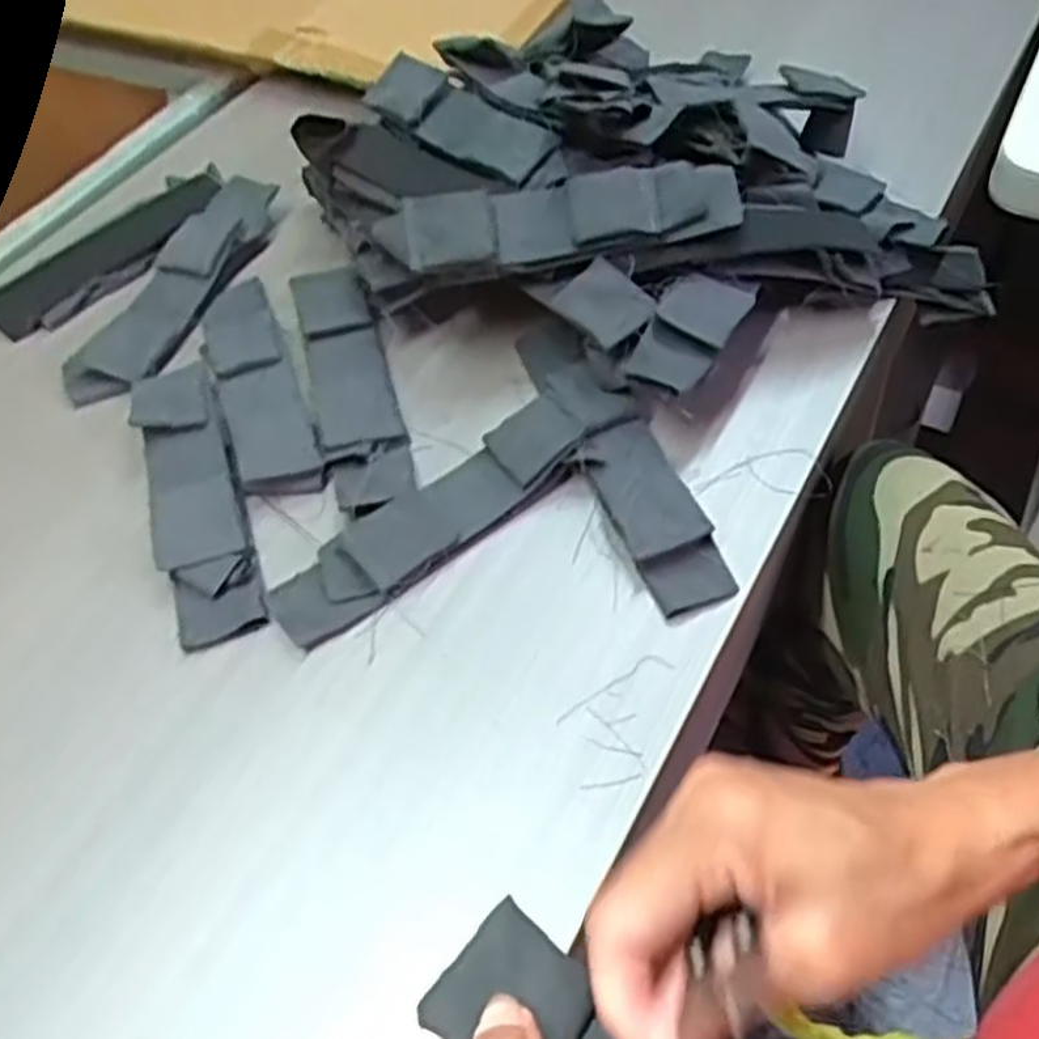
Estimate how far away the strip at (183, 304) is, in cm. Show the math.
Endpoints: (265, 183), (80, 406)
Real size ~ 20.2 cm
Size in pixels = sqrt((265 - 80)**2 + (406 - 183)**2) = 290 px
Focal length ~ 950 px
Distance = focal length * real size / size in pixels = 950 * 20.2 / 290 = 66.2 cm
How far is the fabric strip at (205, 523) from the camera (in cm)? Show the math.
Endpoints: (160, 375), (226, 640)
Real size ~ 15.7 cm
Size in pixels = sqrt((226 - 160)**2 + (640 - 375)**2) = 273 px
Distance = focal length * real size / size in pixels = 950 * 15.7 / 273 = 54.6 cm
